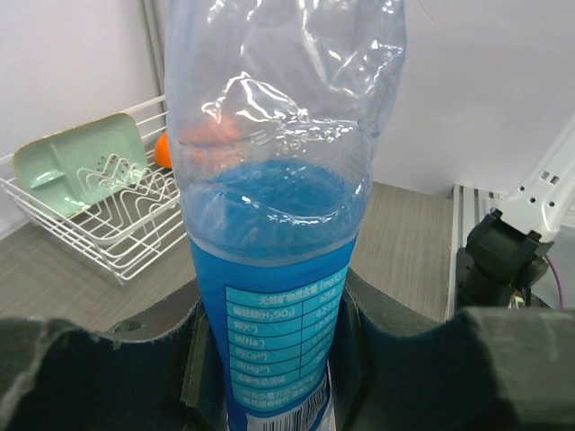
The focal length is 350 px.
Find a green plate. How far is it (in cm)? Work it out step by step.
Position in the image: (73, 168)
Opposite edges: (22, 188), (143, 148)
Size in the image = sqrt((143 - 22)^2 + (188 - 148)^2) = 127 px
True size ≈ 21.4 cm
Distance from the camera = focal length * true size / size in the image = 350 * 21.4 / 127 = 59.0 cm
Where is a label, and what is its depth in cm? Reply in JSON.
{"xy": [280, 332], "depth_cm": 7.9}
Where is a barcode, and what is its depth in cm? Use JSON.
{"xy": [300, 417], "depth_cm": 9.5}
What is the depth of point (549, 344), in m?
0.033
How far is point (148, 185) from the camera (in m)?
0.695
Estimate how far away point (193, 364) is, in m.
0.073
